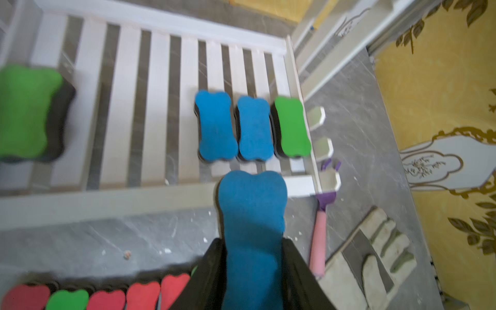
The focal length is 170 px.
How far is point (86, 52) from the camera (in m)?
0.17
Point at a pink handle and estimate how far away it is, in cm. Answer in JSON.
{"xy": [317, 253], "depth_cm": 31.2}
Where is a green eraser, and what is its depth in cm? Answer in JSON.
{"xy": [293, 145], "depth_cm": 19.6}
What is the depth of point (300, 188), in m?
0.20
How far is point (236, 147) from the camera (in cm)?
17.5
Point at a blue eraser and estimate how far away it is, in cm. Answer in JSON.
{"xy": [217, 143], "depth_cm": 17.0}
